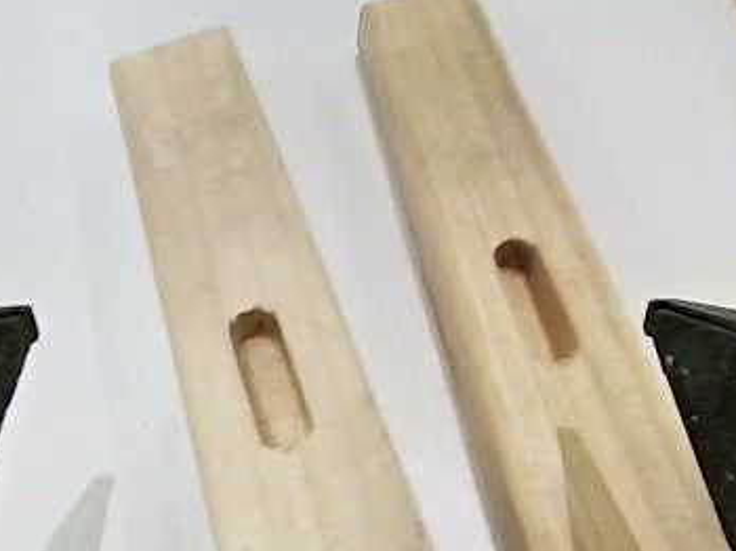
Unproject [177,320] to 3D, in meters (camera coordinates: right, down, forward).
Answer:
(-0.042, 0.010, 0.143)

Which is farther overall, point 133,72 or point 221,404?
point 133,72

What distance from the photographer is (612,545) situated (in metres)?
0.114

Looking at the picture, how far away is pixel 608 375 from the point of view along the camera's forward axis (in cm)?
13.5

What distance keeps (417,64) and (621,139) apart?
65mm

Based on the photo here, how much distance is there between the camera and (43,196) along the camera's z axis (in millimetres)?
184

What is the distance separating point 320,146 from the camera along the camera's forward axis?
193 mm

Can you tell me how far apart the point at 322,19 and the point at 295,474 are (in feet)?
0.535

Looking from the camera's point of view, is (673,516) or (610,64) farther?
(610,64)

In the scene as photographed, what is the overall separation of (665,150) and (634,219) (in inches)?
1.16

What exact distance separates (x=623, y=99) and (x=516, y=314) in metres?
0.098

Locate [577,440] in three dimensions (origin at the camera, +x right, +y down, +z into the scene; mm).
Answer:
(42, 34, 126)

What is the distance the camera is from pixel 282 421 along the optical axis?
0.433 feet

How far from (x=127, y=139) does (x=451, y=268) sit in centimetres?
9.3

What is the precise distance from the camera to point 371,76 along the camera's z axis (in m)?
0.189

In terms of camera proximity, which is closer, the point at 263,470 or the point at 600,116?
the point at 263,470

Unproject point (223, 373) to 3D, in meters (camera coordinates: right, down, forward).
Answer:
(-0.031, 0.021, 0.135)

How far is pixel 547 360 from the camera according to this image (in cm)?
13.7

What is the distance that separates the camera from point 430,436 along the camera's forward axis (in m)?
0.141

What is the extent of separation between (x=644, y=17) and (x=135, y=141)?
0.174 meters

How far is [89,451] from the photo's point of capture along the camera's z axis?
0.141 m
